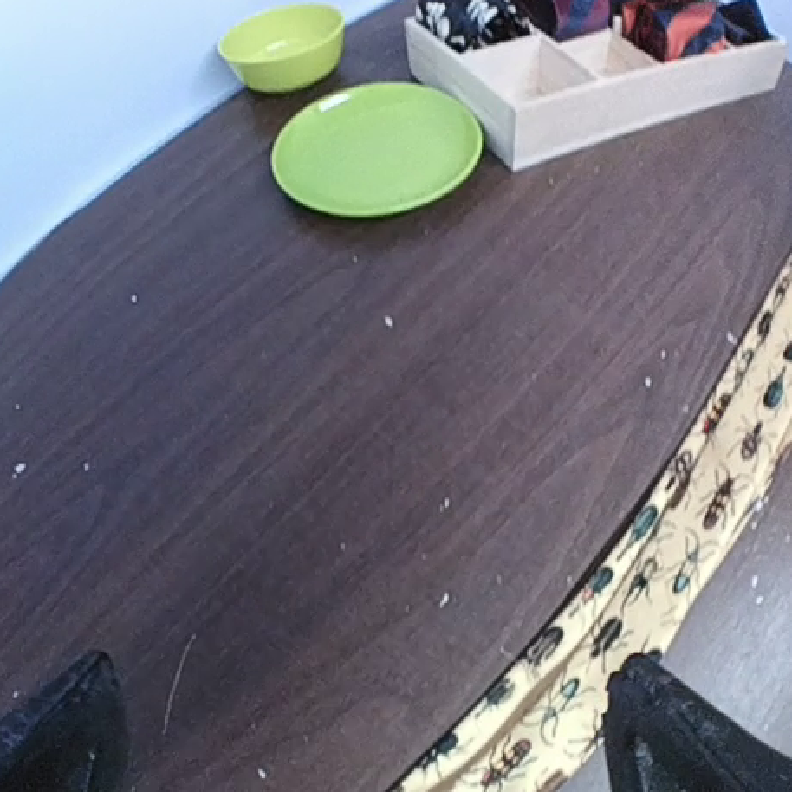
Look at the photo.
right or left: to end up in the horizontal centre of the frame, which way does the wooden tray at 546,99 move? Left.
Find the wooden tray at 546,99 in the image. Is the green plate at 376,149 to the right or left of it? Left.
